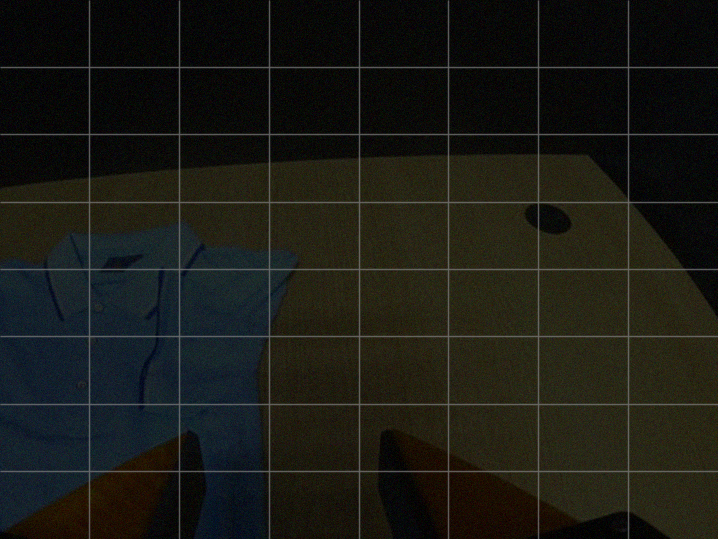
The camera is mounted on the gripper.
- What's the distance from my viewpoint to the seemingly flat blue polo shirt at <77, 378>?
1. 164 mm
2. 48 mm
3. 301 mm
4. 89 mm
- 3
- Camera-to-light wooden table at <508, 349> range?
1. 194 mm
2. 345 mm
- 2
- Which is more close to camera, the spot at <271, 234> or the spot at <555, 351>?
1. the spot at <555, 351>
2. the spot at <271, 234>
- 1
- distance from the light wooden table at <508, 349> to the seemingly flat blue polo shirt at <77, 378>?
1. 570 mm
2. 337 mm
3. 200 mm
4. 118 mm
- 2
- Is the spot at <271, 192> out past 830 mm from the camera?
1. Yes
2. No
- 2
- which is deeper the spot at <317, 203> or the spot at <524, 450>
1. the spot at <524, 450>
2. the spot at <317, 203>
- 2
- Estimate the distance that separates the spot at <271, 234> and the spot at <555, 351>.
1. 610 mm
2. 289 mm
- 2
